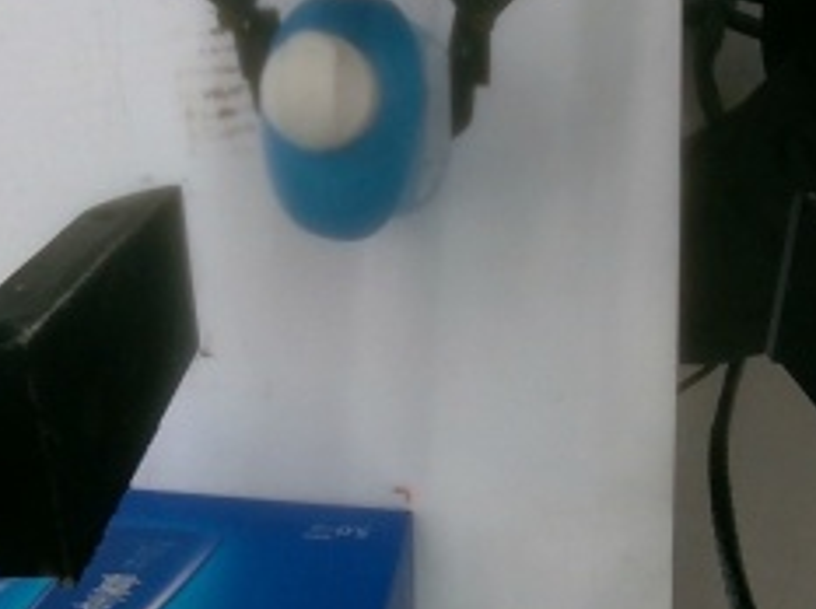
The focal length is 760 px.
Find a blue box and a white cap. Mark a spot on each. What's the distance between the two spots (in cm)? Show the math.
Blue box: pixel (208, 561), depth ≈ 37.1 cm
White cap: pixel (320, 92), depth ≈ 21.0 cm
Gap in the image plane ≈ 21.8 cm
Depth gap = 37.1 - 21.0 = 16.1 cm
Distance = √(gap in the image plane² + depth gap²) = √(21.8² + 16.1²) = 27.1 cm
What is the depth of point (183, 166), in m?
0.424
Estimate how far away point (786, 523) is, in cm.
102.0
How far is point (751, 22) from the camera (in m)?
0.827
